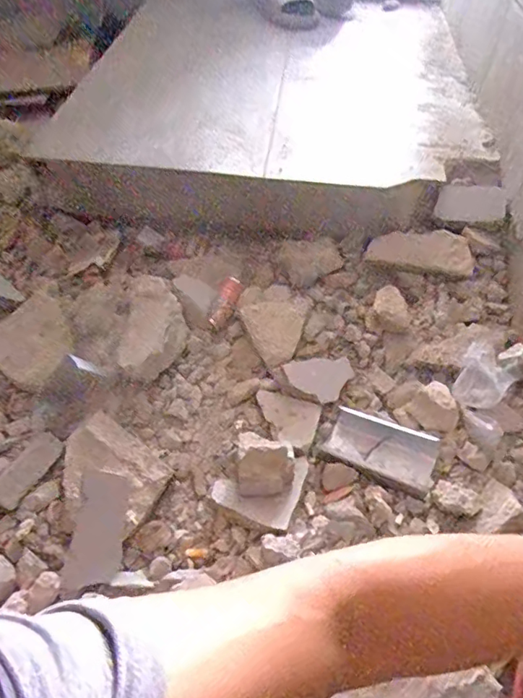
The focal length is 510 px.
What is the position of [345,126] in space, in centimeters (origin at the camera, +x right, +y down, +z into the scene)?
(17.6, -46.7, 107.6)

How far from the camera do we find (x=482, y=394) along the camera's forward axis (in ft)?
2.308

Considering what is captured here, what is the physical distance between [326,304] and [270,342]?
118 millimetres

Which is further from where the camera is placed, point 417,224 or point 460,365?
point 417,224

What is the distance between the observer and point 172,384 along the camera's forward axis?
748 millimetres

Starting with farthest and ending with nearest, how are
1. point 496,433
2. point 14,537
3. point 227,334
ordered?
1. point 227,334
2. point 496,433
3. point 14,537

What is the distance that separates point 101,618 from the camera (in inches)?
8.22

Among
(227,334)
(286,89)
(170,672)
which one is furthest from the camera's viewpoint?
(286,89)

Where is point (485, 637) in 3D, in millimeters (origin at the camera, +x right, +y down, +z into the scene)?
(118, 152, 270)

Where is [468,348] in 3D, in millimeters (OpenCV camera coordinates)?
(298, -1, 739)

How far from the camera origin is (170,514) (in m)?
0.629

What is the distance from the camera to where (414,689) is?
1.563ft

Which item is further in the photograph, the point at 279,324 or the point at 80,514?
the point at 279,324

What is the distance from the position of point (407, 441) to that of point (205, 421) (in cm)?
27.8

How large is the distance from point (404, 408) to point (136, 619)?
566 millimetres

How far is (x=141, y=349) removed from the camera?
75.1 cm

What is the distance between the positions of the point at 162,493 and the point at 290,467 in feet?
0.532

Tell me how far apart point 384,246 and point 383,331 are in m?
0.157

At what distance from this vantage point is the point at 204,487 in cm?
65.5

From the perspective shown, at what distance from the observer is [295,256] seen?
0.855m

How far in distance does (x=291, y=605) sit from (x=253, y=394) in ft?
1.647

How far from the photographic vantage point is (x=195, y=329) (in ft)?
2.569

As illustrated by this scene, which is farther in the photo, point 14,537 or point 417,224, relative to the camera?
point 417,224
